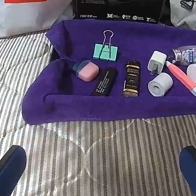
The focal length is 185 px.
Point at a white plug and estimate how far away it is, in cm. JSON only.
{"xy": [156, 61], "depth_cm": 30.7}
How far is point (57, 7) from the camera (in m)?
0.359
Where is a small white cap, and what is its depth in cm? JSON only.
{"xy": [161, 84], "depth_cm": 26.9}
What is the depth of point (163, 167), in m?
0.219
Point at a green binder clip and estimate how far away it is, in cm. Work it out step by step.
Location: (106, 51)
Edge pixels: (96, 43), (116, 46)
Size in the image = sqrt((116 - 96)^2 + (46 - 43)^2) = 20 px
True size ≈ 3.7 cm
Distance from the camera = focal length * true size / size in the image = 185 * 3.7 / 20 = 34.2 cm
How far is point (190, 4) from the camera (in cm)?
37.2
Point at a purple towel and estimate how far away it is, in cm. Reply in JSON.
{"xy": [136, 108], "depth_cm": 24.8}
